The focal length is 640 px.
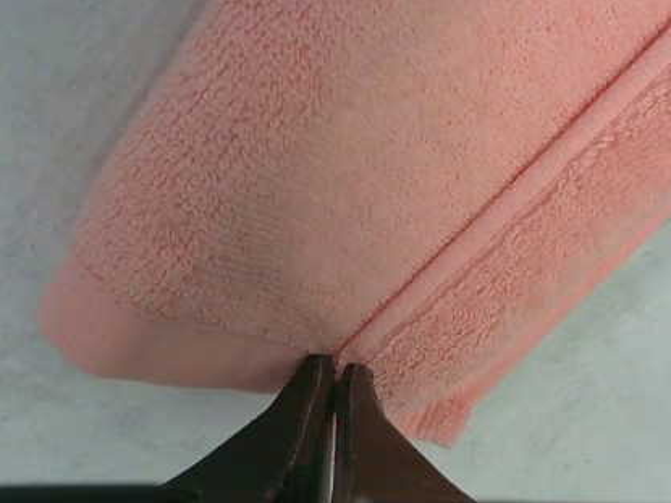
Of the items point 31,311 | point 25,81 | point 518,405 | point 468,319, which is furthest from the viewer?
point 518,405

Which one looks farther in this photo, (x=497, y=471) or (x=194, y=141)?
(x=497, y=471)

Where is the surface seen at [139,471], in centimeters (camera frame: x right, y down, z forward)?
(-5.0, 5.6, 15.8)

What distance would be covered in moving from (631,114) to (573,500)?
14.8cm

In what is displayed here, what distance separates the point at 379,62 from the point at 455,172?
0.030 metres

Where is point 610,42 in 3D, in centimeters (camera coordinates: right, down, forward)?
(5.6, -4.2, 13.1)

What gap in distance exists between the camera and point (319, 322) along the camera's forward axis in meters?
0.148

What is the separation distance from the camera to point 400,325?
152 mm

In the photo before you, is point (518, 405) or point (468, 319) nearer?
point (468, 319)

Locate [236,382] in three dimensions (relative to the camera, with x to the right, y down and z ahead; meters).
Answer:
(-0.023, 0.031, 0.151)

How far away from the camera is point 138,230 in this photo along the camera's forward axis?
12.4 centimetres

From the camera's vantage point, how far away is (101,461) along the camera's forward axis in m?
0.154

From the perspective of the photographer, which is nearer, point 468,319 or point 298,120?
point 298,120

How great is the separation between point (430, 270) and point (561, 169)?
3.7 centimetres

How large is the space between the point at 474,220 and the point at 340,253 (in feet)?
0.103

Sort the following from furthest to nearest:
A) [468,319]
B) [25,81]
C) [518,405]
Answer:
[518,405] > [468,319] > [25,81]

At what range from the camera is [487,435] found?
188 millimetres

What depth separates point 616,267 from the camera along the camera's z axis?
0.533ft

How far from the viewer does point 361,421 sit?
0.101 metres

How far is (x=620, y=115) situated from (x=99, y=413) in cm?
13.5

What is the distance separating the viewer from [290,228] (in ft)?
0.437

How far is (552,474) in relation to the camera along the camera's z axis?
209mm

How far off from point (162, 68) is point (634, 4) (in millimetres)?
92
